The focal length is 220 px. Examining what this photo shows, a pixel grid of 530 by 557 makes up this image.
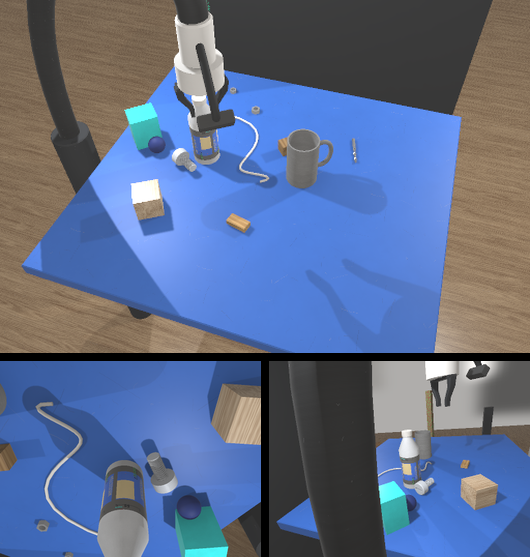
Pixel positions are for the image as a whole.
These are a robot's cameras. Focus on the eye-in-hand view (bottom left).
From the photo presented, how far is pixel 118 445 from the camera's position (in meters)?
0.33

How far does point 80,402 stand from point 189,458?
0.18 metres

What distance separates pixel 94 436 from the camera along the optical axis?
31.9cm

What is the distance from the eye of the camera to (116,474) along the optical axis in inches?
12.32

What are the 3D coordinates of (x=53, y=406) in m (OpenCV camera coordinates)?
(-0.103, -0.070, 0.294)

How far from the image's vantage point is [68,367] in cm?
26.8

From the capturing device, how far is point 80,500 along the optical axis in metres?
0.39

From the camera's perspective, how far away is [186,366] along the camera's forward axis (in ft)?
0.88

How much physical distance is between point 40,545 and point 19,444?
235 mm

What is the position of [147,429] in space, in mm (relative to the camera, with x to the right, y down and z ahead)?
(24, -42, 314)

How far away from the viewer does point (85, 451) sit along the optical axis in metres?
0.33

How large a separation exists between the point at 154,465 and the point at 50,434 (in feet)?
0.51

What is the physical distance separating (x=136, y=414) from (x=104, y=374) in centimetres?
6.6

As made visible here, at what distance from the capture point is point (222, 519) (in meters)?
0.41

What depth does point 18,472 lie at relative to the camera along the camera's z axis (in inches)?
13.87

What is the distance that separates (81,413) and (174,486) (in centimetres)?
16.8

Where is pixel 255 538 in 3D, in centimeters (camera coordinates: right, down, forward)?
(24.5, 15.7, 43.8)
